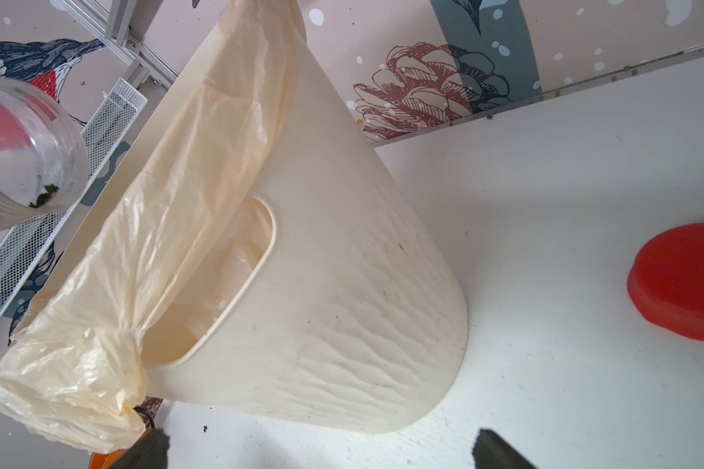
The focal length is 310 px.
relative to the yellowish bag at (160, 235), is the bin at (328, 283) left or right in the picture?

right

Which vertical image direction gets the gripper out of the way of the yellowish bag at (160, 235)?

down

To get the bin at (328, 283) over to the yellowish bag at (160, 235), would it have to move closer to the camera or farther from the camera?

closer

